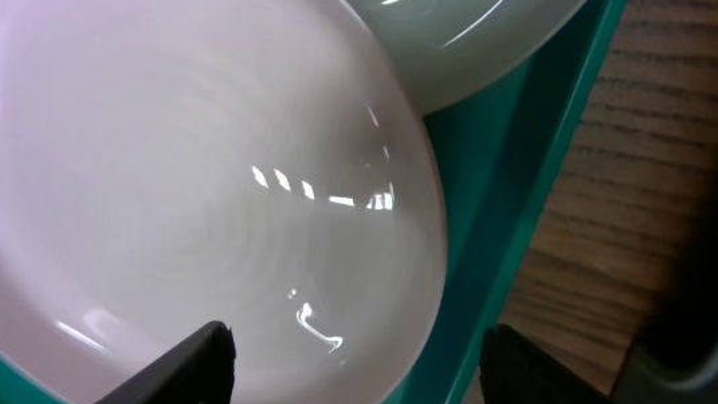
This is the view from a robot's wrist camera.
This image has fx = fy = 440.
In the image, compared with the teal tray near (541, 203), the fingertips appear lower.
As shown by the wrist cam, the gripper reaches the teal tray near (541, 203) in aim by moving up.
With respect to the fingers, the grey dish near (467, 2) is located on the right.
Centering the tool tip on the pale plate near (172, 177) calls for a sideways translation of 68 mm to the left.
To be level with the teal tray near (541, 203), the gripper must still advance 45 mm.
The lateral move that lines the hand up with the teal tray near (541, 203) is 56 mm to the right.
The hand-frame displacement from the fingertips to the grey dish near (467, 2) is 34 mm to the right, 68 mm up and 73 mm forward.
